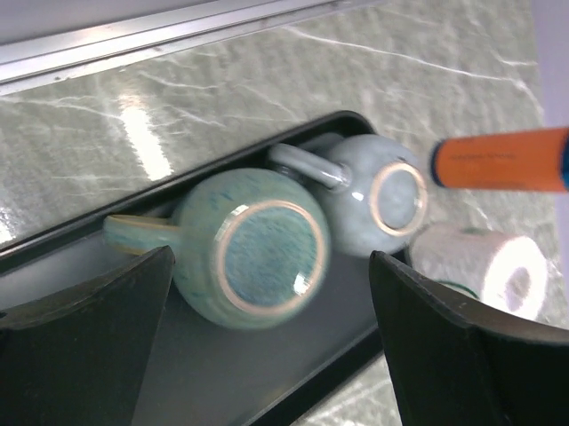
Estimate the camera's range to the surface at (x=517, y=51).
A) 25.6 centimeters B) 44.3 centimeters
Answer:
B
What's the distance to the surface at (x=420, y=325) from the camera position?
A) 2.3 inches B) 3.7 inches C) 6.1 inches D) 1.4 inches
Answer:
B
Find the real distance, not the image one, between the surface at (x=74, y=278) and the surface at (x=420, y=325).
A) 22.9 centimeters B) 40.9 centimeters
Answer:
A
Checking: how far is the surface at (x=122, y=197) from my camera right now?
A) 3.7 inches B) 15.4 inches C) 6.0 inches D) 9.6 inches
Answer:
D
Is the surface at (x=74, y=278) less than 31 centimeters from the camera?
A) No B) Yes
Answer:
B
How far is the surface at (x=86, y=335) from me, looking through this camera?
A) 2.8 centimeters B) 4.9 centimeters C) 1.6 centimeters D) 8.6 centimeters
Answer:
D
